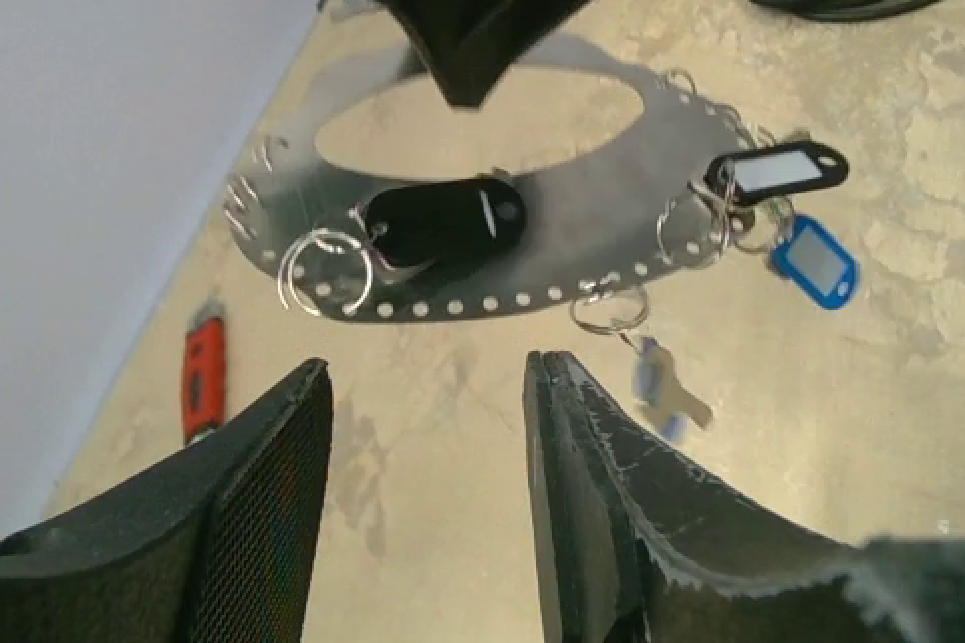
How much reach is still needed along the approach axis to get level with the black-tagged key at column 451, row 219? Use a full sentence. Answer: The approach-axis offset between the TCP and the black-tagged key at column 451, row 219 is 8.5 cm.
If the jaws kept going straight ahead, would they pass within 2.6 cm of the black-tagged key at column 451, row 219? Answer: No
